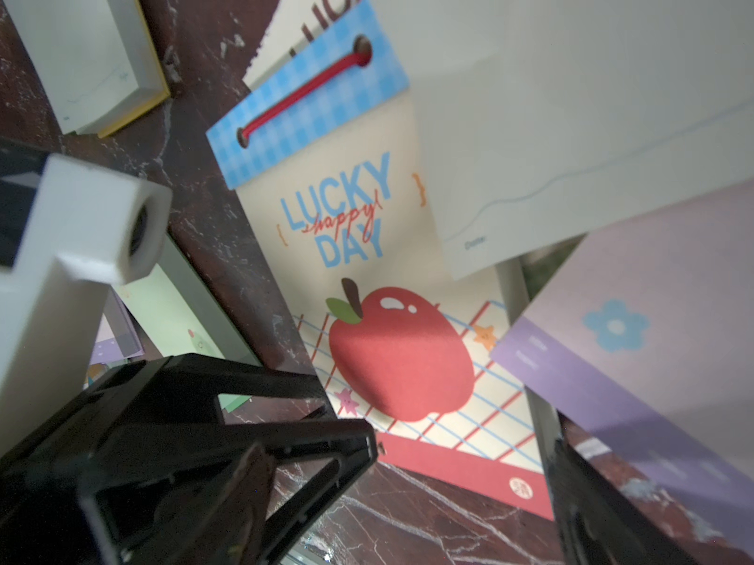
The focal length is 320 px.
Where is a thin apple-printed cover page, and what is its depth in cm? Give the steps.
Position in the image: (402, 330)
Edge pixels: (318, 140), (489, 495)
Span in the image = sqrt((489 - 318)^2 + (495 - 140)^2) = 394 px
Physical span ≈ 12.7 cm
Depth = focal length * physical span / span in the image = 320 * 12.7 / 394 = 10.3 cm
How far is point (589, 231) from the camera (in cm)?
6.9
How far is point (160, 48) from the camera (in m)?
0.137
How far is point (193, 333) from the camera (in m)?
0.196
